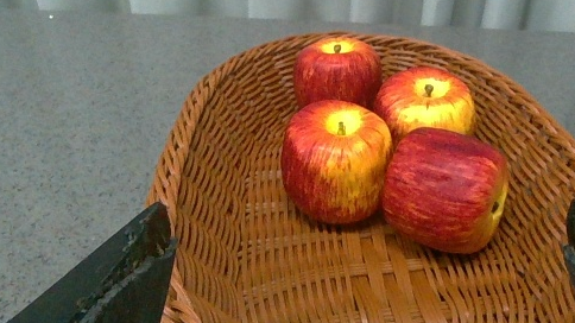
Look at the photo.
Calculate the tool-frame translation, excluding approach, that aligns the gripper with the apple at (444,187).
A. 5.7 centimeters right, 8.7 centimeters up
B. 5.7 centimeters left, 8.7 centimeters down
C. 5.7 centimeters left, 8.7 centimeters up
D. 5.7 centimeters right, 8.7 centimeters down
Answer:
D
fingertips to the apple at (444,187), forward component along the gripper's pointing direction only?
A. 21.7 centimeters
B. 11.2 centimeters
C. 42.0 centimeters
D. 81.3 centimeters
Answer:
B
